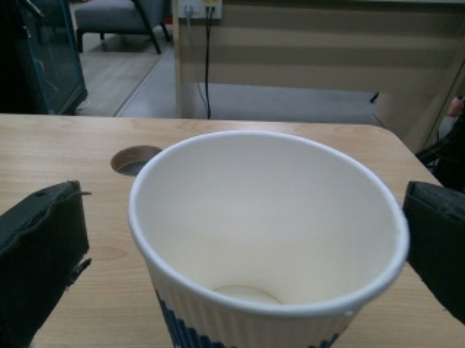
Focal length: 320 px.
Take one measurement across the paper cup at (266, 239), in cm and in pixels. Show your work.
Real size ≈ 6.4 cm
Endpoints: (134, 239), (409, 239)
Apparent size = 409 − 134 = 275 px
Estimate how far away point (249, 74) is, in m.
1.381
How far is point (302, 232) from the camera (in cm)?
13.2
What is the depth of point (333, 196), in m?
0.116
